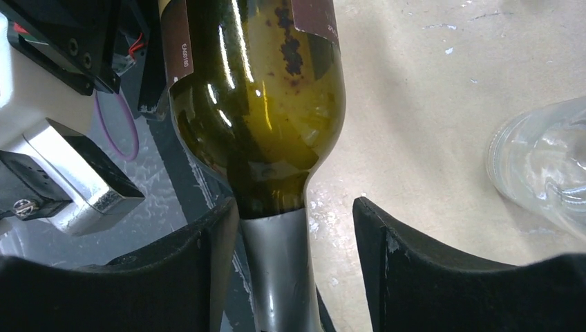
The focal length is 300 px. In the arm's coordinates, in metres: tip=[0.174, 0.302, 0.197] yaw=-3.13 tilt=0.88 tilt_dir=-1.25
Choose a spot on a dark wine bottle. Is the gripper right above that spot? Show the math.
Dark wine bottle: at (257, 93)
Spot straight below the gripper: (295, 201)
Error right in the picture ≈ 0.004 m
Error up in the picture ≈ 0.045 m
Picture right, in the arm's axes = (cos(yaw), sin(yaw)) = (cos(-3.13), sin(-3.13)) = (-1.000, -0.012)
Picture up, in the arm's axes = (-sin(yaw), cos(yaw)) = (0.012, -1.000)
Move = error right × picture right + error up × picture up = 0.004 × (-1.000, -0.012) + 0.045 × (0.012, -1.000) = (-0.003, -0.045) m
Goal = tip + move = (0.174, 0.302) + (-0.003, -0.045) = (0.171, 0.257) m
Length of the move = √((-0.003)² + (-0.045)²) = 0.045 m
Lined up (within 0.02 m)? 0.045 ≥ 0.02, so no
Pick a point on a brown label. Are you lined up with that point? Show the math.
Brown label: at (314, 15)
Spot straight below the gripper: (295, 201)
Error right in the picture ≈ 0.019 m
Error up in the picture ≈ 0.075 m
Picture right, in the arm's axes = (cos(yaw), sin(yaw)) = (cos(-3.13), sin(-3.13)) = (-1.000, -0.012)
Picture up, in the arm's axes = (-sin(yaw), cos(yaw)) = (0.012, -1.000)
Move = error right × picture right + error up × picture up = 0.019 × (-1.000, -0.012) + 0.075 × (0.012, -1.000) = (-0.018, -0.075) m
Goal = tip + move = (0.174, 0.302) + (-0.018, -0.075) = (0.156, 0.227) m
Length of the move = √((-0.018)² + (-0.075)²) = 0.077 m
Lined up (within 0.02 m)? 0.077 ≥ 0.02, so no
